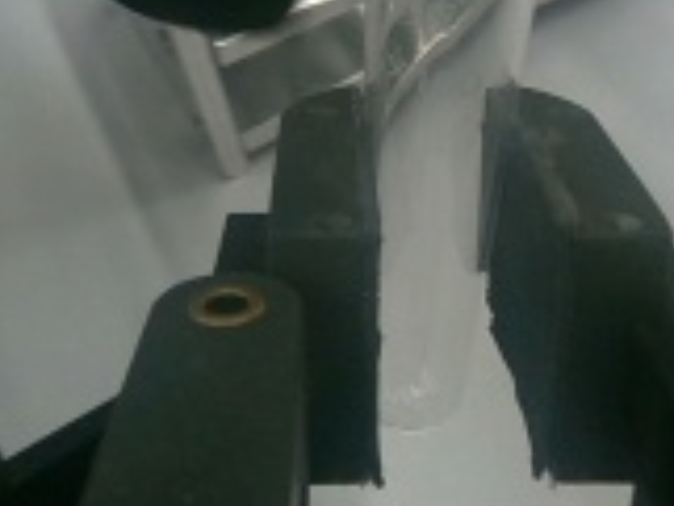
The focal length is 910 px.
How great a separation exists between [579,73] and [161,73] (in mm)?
116

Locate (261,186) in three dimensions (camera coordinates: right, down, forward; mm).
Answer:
(-19, -17, 229)

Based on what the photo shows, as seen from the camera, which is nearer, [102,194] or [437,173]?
[437,173]

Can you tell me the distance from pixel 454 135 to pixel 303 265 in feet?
0.060

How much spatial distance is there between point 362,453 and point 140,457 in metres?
0.030

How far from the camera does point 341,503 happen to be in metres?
0.183

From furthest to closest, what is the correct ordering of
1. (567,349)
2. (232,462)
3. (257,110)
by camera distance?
1. (257,110)
2. (567,349)
3. (232,462)

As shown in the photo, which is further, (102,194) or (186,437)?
(102,194)

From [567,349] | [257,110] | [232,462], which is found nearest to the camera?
[232,462]

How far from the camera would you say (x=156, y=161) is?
240mm

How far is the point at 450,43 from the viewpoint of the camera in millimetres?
76

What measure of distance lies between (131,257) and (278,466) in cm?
17.2

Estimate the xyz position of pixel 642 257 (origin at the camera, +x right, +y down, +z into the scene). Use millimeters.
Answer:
(26, 0, 76)

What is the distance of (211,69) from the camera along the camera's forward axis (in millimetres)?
201

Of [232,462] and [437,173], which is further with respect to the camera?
[437,173]

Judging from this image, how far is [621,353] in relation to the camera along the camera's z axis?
8.0 cm

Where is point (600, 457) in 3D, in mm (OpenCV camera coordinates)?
(24, 19, 84)

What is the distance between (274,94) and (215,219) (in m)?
0.034

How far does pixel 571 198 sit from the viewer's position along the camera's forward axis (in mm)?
80

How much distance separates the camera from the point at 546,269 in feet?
0.264

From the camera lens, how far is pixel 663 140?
22.1 cm

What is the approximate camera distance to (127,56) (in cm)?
26.4

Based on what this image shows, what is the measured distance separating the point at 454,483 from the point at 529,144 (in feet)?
0.362
